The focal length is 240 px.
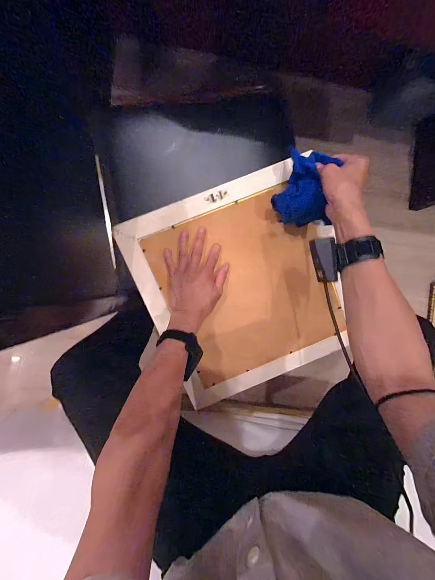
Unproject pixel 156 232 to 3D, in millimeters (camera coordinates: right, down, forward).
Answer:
(-122, -117, 469)

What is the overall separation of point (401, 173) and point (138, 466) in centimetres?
155.3

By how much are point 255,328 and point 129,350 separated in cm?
27.9

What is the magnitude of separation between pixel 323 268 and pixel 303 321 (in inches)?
7.91

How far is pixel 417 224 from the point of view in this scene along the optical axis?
1.214 m

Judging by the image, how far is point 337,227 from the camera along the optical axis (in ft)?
1.217

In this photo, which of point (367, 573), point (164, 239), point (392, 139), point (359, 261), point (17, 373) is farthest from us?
point (392, 139)

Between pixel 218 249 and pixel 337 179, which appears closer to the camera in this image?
pixel 337 179

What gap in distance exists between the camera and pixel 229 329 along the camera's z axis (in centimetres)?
51.4

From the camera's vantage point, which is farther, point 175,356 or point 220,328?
point 220,328

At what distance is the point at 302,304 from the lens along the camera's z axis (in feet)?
1.699

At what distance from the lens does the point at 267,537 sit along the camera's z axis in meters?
0.228

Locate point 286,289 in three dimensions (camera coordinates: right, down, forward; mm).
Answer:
(149, -3, 507)

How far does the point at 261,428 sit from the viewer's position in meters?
0.590

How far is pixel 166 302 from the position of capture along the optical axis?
0.490 metres

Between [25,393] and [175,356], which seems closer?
[175,356]

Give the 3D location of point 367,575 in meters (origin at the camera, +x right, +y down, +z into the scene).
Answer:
(0.114, 0.216, 0.183)

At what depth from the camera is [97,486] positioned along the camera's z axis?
0.814 feet

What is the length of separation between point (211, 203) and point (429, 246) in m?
1.317

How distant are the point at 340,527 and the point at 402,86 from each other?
1.450 metres

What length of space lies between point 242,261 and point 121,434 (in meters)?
0.354

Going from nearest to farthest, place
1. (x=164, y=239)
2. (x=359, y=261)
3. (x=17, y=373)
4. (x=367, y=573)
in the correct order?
(x=367, y=573)
(x=359, y=261)
(x=164, y=239)
(x=17, y=373)

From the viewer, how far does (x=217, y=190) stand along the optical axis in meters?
0.462
